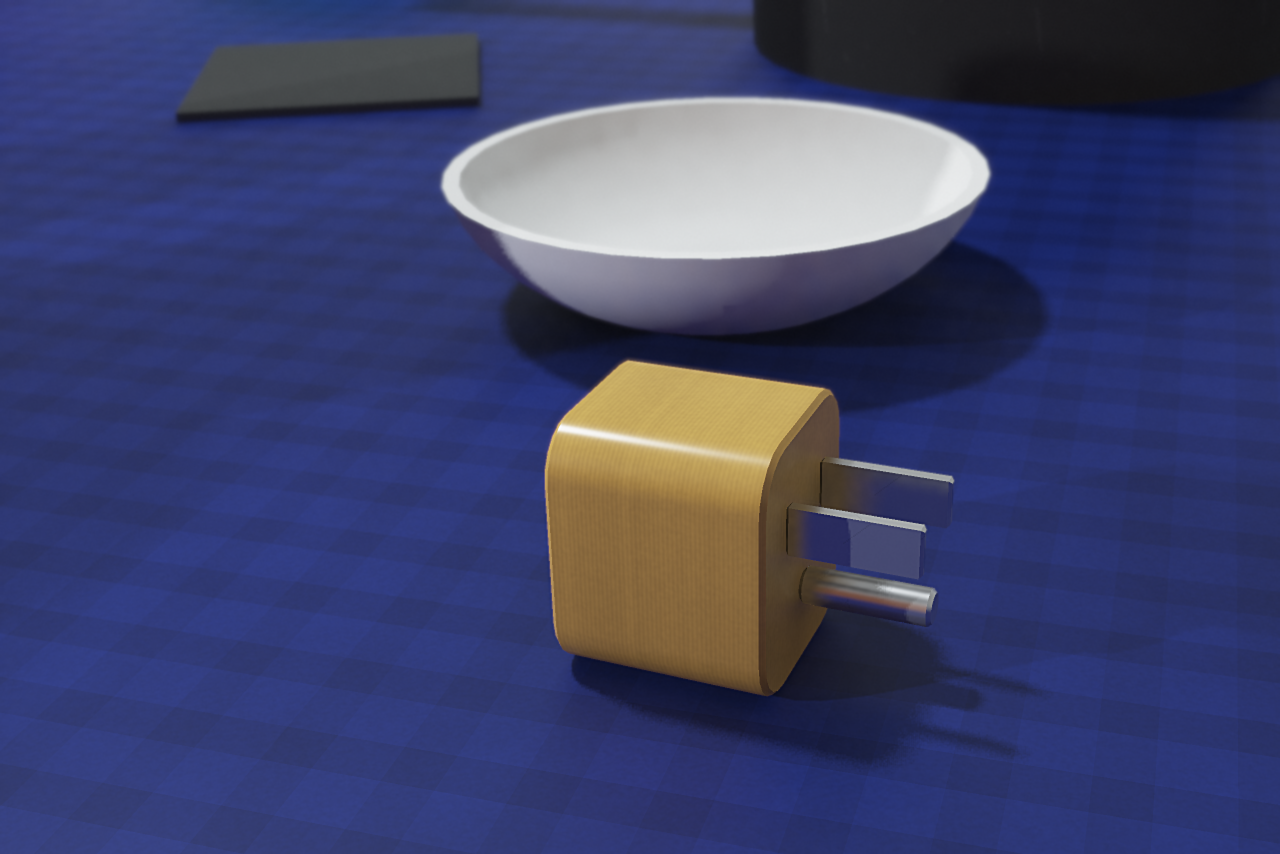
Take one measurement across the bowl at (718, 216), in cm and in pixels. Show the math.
Actual span ≈ 9.0 cm
Edge pixels: (457, 216), (969, 216)
Span in the image = 969 - 457 = 512 px
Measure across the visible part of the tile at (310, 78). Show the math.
Actual span ≈ 8.2 cm
Edge pixels: (192, 85), (478, 69)
Span in the image = sqrt((478 - 192)^2 + (85 - 69)^2) = 286 px
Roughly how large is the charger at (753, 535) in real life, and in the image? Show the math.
Actual span ≈ 4.4 cm
Edge pixels: (546, 506), (924, 560)
Span in the image = sqrt((924 - 546)^2 + (560 - 506)^2) = 382 px
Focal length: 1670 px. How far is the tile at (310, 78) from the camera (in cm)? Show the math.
Depth = focal length * actual span / span in the image = 1670 * 8.2 / 286 = 47.9 cm
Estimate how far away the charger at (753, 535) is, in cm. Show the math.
Depth = focal length * actual span / span in the image = 1670 * 4.4 / 382 = 19.2 cm
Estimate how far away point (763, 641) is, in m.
0.19
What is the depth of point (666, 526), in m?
0.19
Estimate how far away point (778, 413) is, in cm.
19.6
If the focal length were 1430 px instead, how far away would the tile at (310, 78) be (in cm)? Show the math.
Depth = focal length * actual span / span in the image = 1430 * 8.2 / 286 = 41.0 cm
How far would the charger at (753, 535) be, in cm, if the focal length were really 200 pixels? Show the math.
Depth = focal length * actual span / span in the image = 200 * 4.4 / 382 = 2.3 cm
